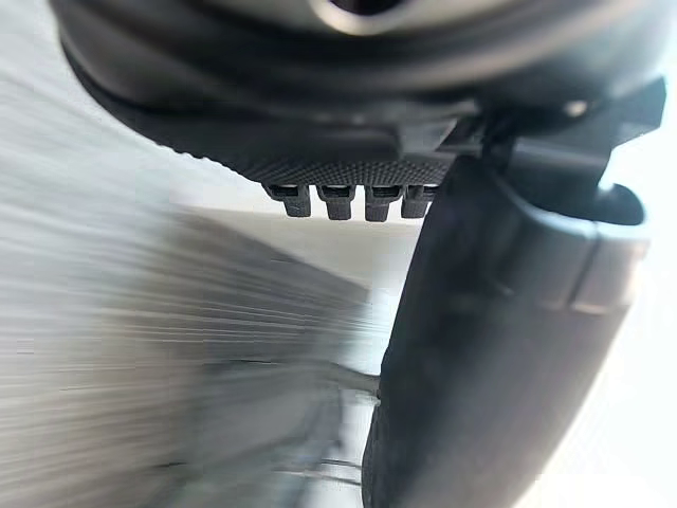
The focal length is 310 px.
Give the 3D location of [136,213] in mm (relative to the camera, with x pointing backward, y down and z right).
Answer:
(-679, -119, -462)

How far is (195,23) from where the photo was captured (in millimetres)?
42

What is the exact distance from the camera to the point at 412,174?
0.072m

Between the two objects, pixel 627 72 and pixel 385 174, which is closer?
pixel 627 72

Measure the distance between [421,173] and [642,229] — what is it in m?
0.040

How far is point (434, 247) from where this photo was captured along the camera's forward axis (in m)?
0.066

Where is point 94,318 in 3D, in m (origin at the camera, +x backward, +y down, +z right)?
(-0.645, 0.100, -0.527)

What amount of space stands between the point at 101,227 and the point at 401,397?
76.0 centimetres

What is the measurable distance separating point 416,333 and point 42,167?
0.732 meters

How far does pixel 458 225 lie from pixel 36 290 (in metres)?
0.762

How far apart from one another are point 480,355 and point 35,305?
2.531 feet

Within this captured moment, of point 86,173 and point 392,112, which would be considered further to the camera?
point 86,173

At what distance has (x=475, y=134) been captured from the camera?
0.054 metres

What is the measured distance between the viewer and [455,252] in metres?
0.060

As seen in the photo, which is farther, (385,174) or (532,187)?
(385,174)

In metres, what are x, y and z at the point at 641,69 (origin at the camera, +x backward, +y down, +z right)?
(-0.040, -0.025, 0.037)

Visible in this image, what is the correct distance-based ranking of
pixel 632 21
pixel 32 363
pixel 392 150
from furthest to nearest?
pixel 32 363 → pixel 392 150 → pixel 632 21

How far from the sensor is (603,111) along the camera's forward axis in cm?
4.6

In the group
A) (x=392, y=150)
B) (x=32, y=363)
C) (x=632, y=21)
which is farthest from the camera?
(x=32, y=363)

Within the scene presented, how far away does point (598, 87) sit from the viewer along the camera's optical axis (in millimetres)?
43

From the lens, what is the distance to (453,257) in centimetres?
6.1

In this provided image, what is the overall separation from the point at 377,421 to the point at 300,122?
0.244 ft

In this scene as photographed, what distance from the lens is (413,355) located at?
6.9cm
